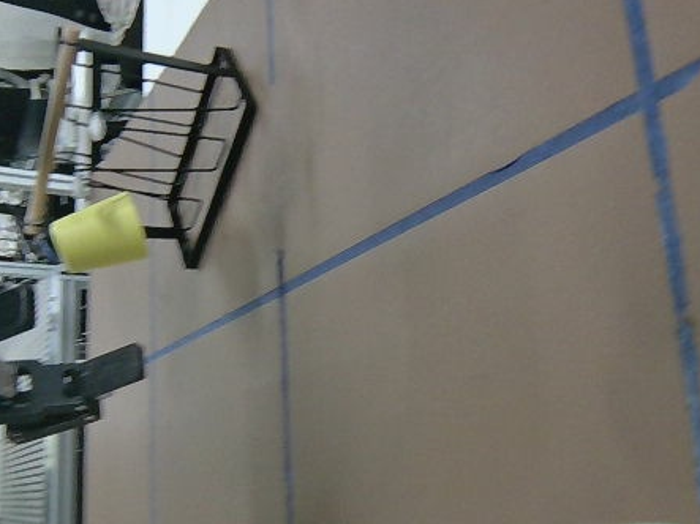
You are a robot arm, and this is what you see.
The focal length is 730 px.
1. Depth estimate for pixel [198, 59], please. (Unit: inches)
36.5 inches
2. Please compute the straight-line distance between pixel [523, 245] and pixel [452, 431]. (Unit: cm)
12.7 centimetres
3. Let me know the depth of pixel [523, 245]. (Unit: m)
0.410 metres
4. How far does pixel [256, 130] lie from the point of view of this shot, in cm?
75.2 centimetres
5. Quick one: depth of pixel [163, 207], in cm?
100.4 centimetres
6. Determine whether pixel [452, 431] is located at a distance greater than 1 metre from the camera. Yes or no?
No
